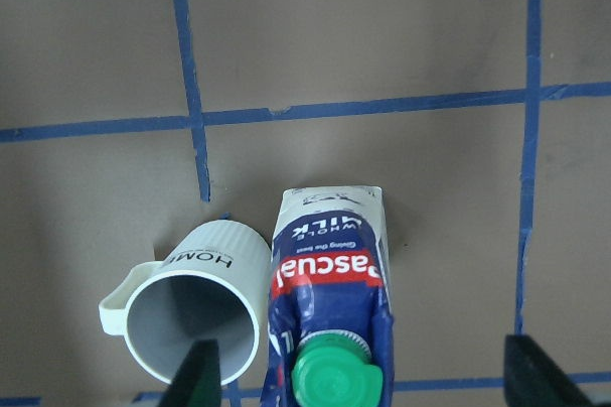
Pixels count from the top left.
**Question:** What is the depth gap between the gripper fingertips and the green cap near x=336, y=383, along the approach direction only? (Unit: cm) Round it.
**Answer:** About 2 cm.

